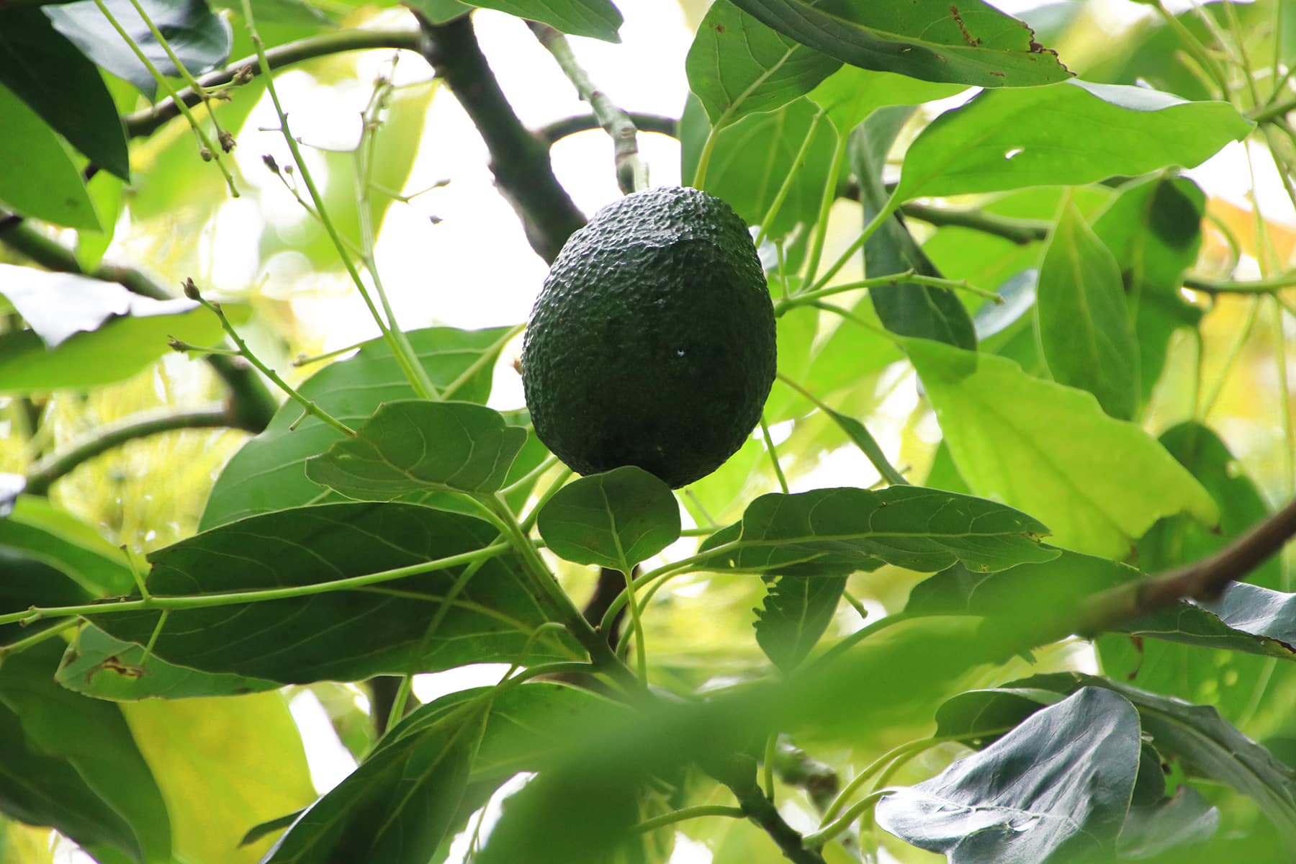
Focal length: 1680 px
width across the dark green avocado at pixel x=652, y=340 (mm)	77
width across the glossy dark leaf at pixel x=348, y=613 (mm)	58
distance camera to the glossy dark leaf at pixel x=348, y=613 (mm)	565
